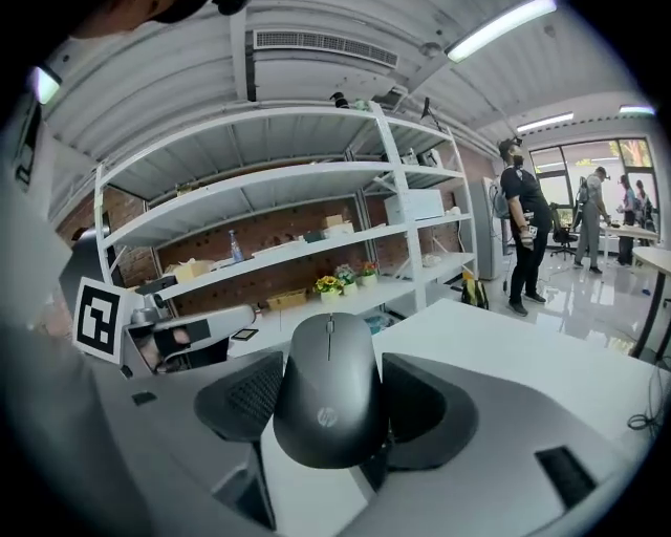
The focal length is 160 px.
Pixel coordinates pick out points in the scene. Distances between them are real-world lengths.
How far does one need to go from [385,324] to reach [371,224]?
101.6 cm

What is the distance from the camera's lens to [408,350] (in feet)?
0.999

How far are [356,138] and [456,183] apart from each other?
7.059 feet

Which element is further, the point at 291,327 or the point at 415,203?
the point at 415,203

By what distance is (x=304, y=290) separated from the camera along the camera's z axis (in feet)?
4.161

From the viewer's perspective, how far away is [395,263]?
1.822 m

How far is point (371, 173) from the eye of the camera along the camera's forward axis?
95.8cm

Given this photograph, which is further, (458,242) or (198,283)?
(458,242)

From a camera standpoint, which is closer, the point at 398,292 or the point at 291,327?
the point at 291,327

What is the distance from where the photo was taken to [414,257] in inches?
41.44

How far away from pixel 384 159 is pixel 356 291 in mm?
1150

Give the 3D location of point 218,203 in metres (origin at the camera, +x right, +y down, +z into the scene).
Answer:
(-0.688, -0.426, 0.790)

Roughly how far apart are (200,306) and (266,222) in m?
0.982

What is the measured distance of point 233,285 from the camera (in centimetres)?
127.5

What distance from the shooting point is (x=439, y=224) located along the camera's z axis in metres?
2.057

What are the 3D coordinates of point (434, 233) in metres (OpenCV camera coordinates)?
(1.460, -0.595, 2.021)

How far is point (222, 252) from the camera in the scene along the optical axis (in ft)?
3.974
